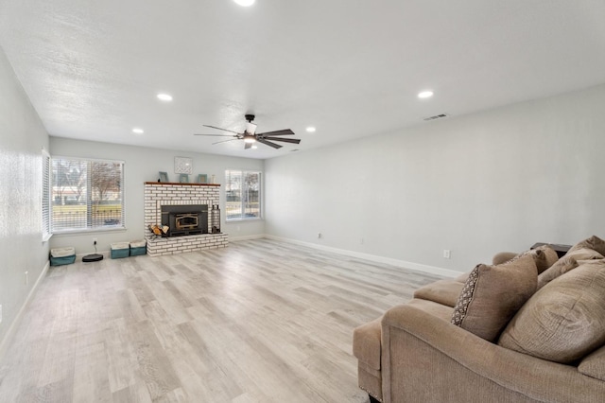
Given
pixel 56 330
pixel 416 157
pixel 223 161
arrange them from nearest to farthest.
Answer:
pixel 56 330, pixel 416 157, pixel 223 161

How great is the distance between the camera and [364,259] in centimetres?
562

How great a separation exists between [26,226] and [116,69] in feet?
7.29

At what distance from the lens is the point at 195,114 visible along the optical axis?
13.4 feet

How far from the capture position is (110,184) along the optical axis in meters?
6.09

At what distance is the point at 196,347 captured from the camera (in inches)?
92.8

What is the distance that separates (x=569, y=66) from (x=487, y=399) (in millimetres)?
3258

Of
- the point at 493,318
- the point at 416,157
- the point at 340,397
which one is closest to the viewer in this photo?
the point at 493,318

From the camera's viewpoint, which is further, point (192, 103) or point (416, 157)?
point (416, 157)

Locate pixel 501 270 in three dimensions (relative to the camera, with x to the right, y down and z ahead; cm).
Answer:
(97, 34, 132)

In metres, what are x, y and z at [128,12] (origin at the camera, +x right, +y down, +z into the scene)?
(-1.20, -1.30, 1.86)

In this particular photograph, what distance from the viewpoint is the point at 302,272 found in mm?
4656

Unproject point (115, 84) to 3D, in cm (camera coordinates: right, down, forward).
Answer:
(-208, -130, 302)

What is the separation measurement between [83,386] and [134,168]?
545 cm

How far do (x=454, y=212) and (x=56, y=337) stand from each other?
524 cm

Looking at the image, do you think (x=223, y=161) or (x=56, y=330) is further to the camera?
(x=223, y=161)

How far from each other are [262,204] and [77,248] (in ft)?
15.3

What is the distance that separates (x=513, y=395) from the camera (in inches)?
42.1

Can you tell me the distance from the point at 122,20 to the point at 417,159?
4450 millimetres

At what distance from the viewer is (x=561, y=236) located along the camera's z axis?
3428 mm

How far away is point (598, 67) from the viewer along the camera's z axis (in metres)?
2.72

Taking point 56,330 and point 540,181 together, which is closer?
point 56,330

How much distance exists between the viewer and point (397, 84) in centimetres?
306
